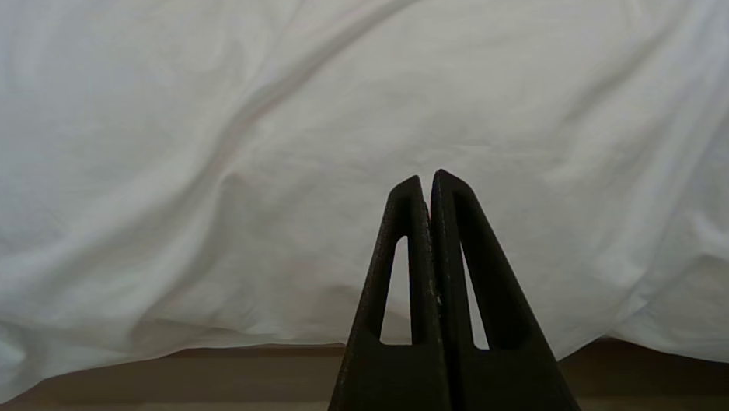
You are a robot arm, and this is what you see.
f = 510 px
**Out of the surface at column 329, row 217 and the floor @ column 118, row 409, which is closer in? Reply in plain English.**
Comparing the surface at column 329, row 217 and the floor @ column 118, row 409, the smaller distance from the camera belongs to the surface at column 329, row 217.

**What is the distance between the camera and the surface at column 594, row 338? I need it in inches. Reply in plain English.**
From the lens, the surface at column 594, row 338 is about 13.8 in away.

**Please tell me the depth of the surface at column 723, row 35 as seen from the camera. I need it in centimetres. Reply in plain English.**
In this image, the depth of the surface at column 723, row 35 is roughly 29.2 cm.

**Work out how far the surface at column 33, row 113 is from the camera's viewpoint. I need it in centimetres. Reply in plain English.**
Looking through the camera, the surface at column 33, row 113 is about 31.5 cm away.

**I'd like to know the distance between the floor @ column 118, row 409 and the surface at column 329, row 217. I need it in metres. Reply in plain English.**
The surface at column 329, row 217 lies at a distance from the floor @ column 118, row 409 of about 0.659 m.

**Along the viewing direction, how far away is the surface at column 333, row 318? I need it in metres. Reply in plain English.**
From where the picture was taken, the surface at column 333, row 318 is about 0.356 m away.

